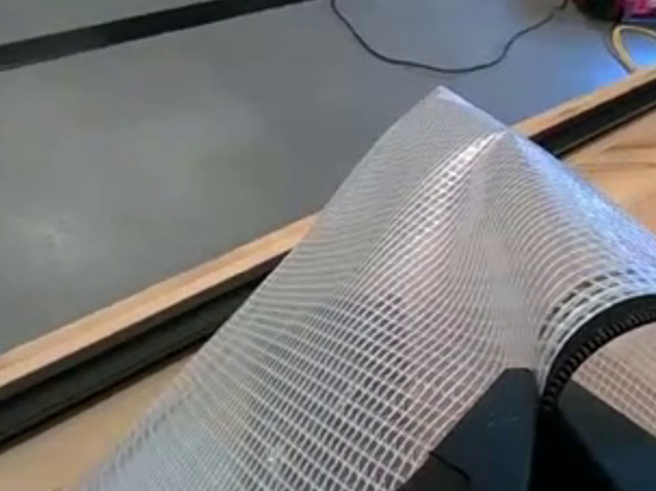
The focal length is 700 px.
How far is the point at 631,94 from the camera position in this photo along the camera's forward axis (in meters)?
0.563

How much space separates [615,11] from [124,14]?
141.5 cm

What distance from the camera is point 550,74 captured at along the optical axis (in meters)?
1.919

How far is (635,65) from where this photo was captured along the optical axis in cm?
202.7

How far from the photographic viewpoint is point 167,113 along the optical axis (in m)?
1.554

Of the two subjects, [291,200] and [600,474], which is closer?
[600,474]

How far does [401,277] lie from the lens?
15.8 cm

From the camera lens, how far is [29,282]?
127.0 cm

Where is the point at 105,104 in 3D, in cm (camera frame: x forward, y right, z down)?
(153.6, -43.5, -28.0)

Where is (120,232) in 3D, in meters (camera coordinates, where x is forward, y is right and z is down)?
(1.359, -0.363, -0.021)

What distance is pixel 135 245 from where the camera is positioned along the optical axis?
1.350m

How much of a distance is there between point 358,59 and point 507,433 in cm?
177.5

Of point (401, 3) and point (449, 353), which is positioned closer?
point (449, 353)

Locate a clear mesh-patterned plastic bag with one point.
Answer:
[412, 325]

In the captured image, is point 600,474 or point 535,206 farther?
point 535,206

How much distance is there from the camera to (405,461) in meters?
0.116

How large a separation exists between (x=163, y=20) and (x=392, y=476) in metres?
1.732
